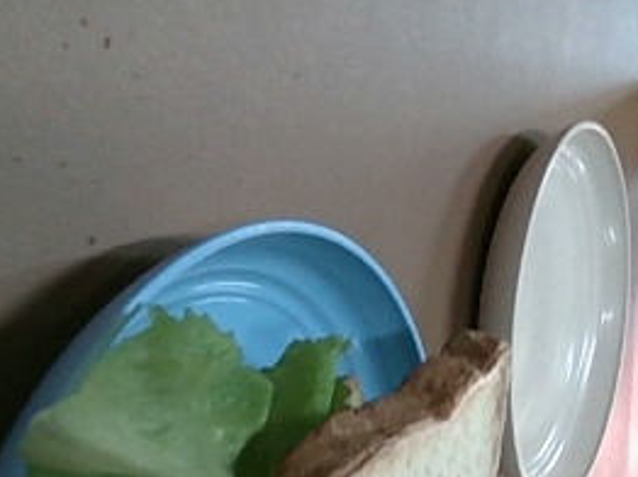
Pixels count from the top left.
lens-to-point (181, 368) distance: 19.0 centimetres
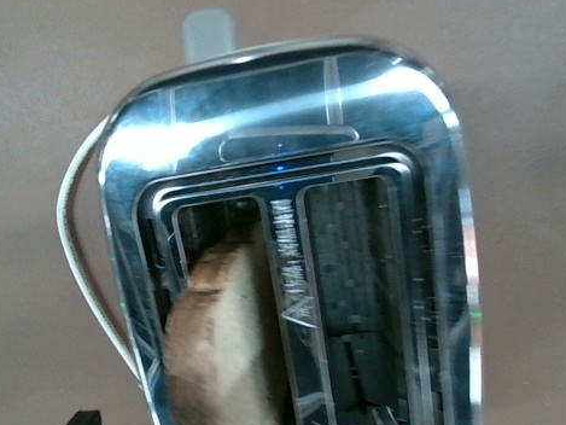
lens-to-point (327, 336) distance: 20.6 centimetres
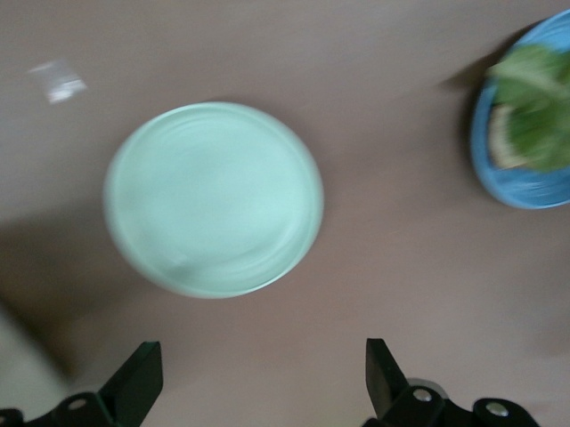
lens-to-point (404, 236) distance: 40.5 centimetres
